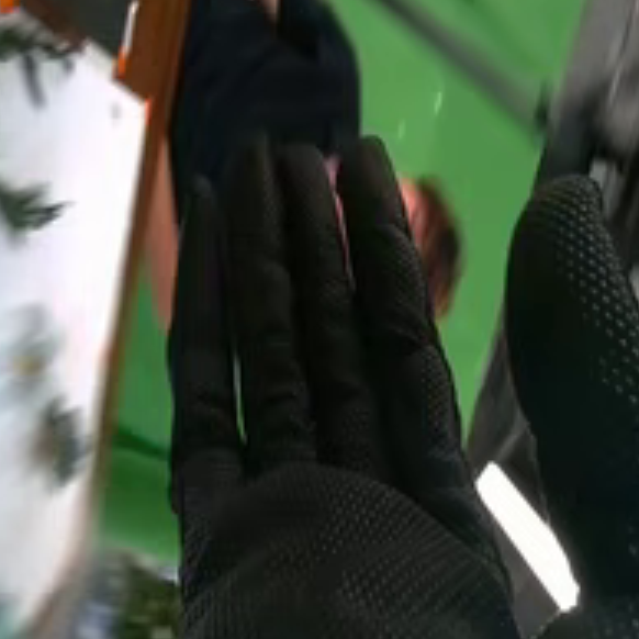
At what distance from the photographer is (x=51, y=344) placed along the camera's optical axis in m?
0.272

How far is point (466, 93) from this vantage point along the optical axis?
4.515 feet

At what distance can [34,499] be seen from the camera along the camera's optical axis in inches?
11.43

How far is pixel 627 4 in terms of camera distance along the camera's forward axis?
170.7 centimetres

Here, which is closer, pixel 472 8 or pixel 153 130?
pixel 153 130

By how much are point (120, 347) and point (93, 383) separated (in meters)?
0.053

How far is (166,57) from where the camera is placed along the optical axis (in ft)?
1.273

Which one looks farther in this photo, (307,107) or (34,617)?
(307,107)

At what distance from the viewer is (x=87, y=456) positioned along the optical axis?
1.231ft

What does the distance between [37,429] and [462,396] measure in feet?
4.533

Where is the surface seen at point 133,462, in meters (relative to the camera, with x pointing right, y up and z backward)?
(-0.666, -0.289, -1.323)

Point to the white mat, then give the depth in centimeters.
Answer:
(64, 258), 26.8 centimeters

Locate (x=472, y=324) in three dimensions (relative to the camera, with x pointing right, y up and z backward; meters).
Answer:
(0.584, -0.011, -1.416)

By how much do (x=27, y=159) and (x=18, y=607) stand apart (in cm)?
21.2

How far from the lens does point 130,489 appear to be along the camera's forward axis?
1322 millimetres

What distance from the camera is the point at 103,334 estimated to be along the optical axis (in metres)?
0.359

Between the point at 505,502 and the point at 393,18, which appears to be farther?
the point at 505,502

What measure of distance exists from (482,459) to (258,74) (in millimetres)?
2372
